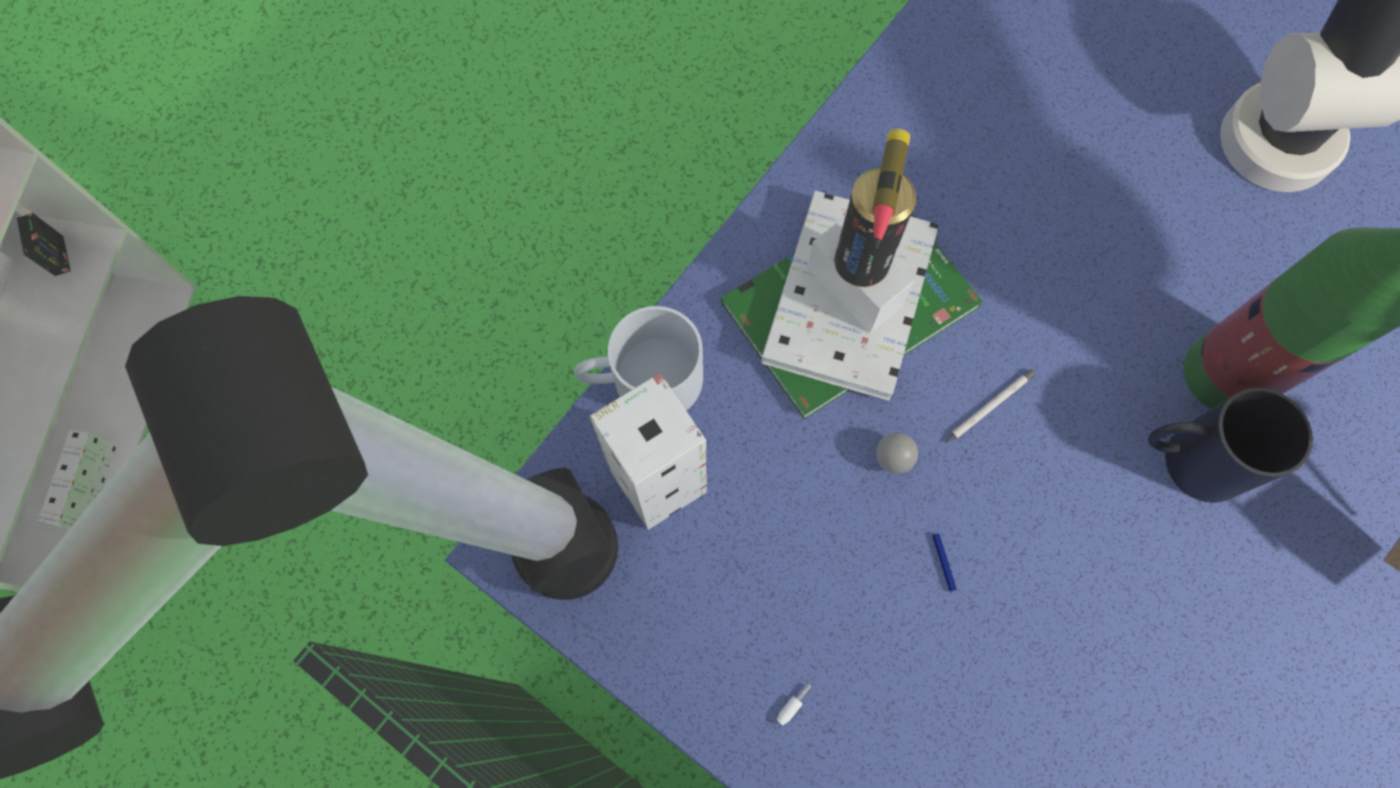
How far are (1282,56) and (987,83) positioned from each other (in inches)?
11.28

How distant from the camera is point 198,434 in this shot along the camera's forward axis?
404 millimetres

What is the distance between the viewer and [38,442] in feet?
5.385

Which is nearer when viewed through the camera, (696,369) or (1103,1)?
(696,369)

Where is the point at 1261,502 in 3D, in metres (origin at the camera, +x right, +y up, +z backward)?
(0.545, -0.105, -0.984)

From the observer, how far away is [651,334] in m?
1.025

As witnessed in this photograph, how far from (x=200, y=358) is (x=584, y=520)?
1.558 feet

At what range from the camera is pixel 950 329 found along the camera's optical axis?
104.2 cm

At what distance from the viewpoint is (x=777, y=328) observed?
39.67 inches

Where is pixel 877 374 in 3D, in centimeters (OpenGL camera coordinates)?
(17.4, 1.9, -99.2)

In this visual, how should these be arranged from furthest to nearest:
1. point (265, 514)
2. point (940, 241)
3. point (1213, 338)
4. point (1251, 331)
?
point (940, 241)
point (1213, 338)
point (1251, 331)
point (265, 514)

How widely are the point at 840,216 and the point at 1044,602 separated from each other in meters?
0.430

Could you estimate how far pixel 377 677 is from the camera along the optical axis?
0.908 m

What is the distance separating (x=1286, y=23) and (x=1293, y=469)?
58.0 cm

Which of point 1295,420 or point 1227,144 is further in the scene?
point 1227,144

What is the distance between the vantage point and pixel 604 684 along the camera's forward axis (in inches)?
36.86

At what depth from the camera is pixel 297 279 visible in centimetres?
200.7
